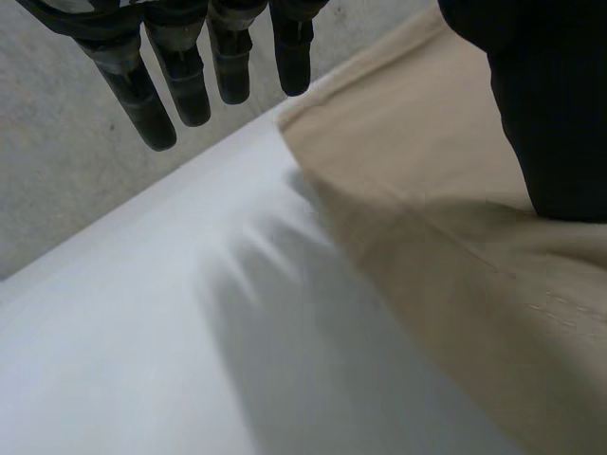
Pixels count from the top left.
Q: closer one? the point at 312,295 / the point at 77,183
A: point at 312,295
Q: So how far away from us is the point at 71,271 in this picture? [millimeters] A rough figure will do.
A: 402
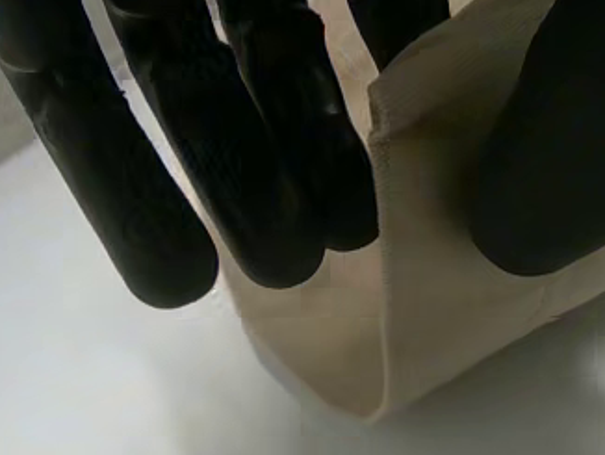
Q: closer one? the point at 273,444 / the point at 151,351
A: point at 273,444
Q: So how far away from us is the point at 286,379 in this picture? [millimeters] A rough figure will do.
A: 204
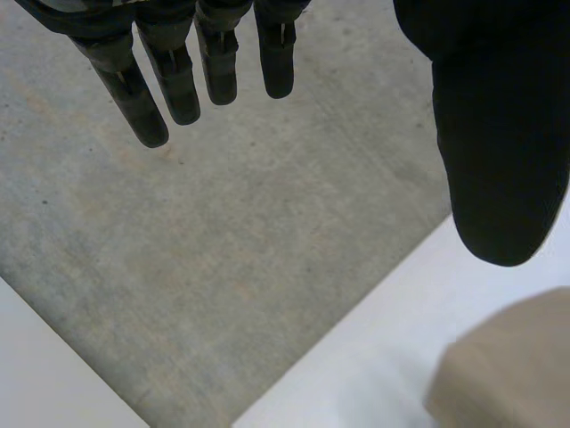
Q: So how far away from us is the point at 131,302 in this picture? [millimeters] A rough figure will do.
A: 565
